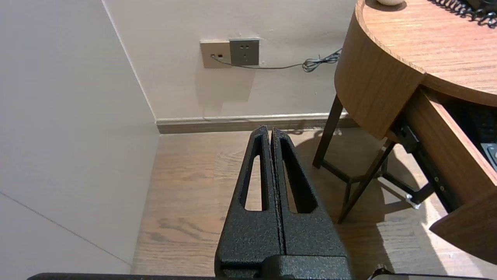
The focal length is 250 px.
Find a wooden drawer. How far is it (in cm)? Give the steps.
Location: (468, 172)
Edges: (431, 156), (464, 133)
Apparent span = sqrt((464 - 431)**2 + (156 - 133)**2) = 40 px
True span ~ 5.5 cm
Depth = focal length * true span / apparent span = 250 * 5.5 / 40 = 34.4 cm
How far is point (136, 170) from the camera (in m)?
0.789
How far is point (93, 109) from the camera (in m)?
0.573
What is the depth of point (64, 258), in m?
0.459
